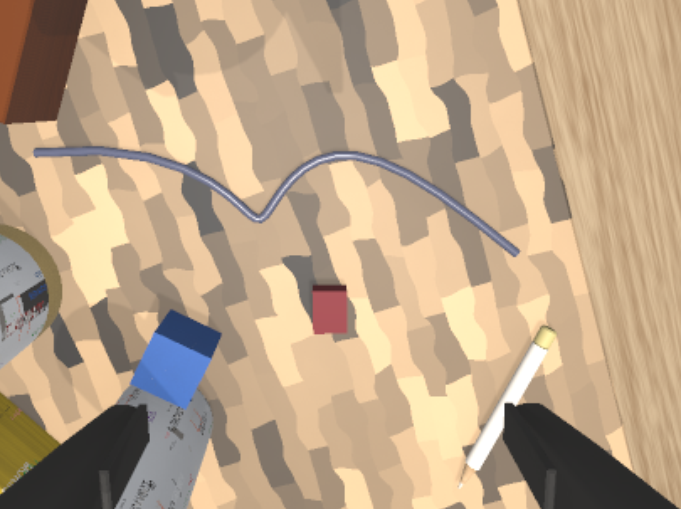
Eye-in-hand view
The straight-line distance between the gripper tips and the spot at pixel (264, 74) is 20 centimetres.
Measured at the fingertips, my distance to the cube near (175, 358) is 18 centimetres.
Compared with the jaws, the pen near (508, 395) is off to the right.
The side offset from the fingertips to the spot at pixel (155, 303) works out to 9 centimetres to the left.
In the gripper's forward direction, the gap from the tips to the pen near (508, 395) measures 18 centimetres.
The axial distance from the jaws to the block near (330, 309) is 17 centimetres.
